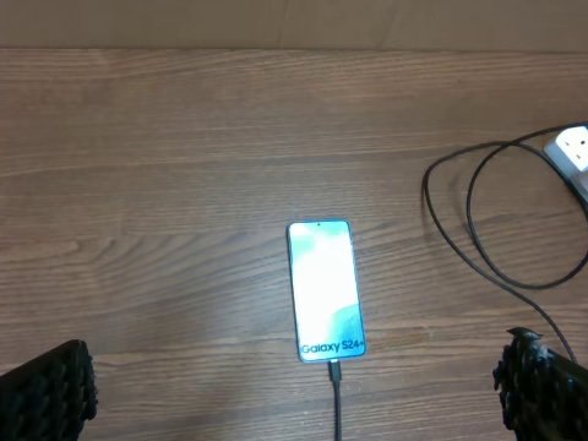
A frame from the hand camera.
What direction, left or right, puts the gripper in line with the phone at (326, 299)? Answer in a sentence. Relative to the end effector, the phone at (326, 299) falls on the right.
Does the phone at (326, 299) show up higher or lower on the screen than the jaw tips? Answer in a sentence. The phone at (326, 299) is higher in the image.
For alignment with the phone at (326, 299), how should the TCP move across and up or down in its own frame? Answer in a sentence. To line the gripper up with the phone at (326, 299) in its own frame, it should move 4.7 centimeters to the right and 20.7 centimeters down.
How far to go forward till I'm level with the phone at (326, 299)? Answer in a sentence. For the fingertips to be even with the phone at (326, 299), the arm must advance 29.7 centimeters.
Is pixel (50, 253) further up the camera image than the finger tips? Yes.
